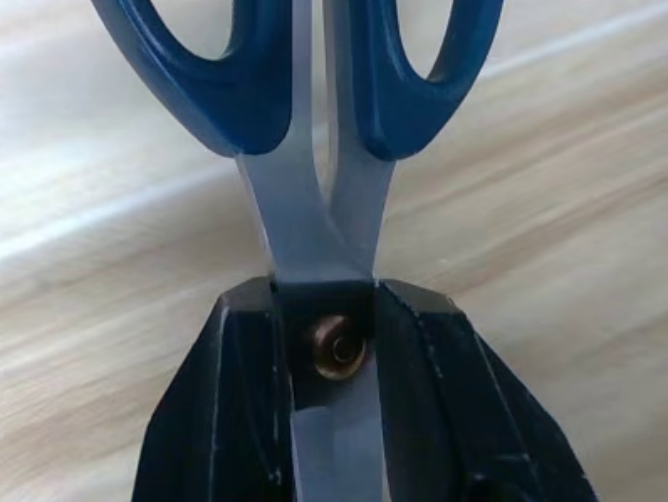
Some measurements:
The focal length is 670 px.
Estimate depth: the scissors near x=324, y=195. (Unit: cm)

10.4 centimeters.

Can you tell how far the spot at x=400, y=73 is from the camera? (Unit: cm)

9.7 centimeters.

is the camera less than 20 centimeters away from the spot at x=401, y=470
(Y/N)

Y.

Please identify which of the spot at x=64, y=412 and the spot at x=234, y=397 is nearest the camera.

The spot at x=234, y=397.

Can you tell how far the spot at x=323, y=219 is from the camera? (Unit: cm)

9.7 centimeters.

